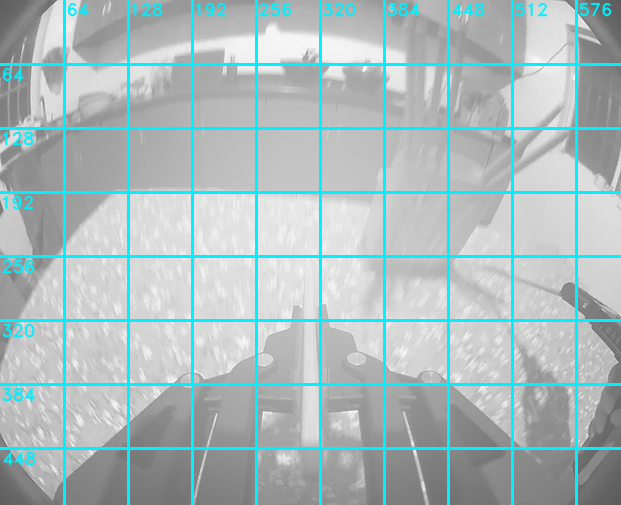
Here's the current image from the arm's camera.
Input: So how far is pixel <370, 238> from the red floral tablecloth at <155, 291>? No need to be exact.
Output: 25 centimetres
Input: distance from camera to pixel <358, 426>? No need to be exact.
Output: 15 centimetres
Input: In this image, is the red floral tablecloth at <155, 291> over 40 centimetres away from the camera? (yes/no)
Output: no
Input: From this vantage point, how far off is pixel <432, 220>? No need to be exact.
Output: 23 centimetres
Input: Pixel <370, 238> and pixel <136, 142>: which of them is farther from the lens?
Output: pixel <136, 142>
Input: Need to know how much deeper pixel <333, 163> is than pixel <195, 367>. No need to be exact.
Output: 118 centimetres
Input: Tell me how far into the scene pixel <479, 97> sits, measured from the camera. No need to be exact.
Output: 129 centimetres
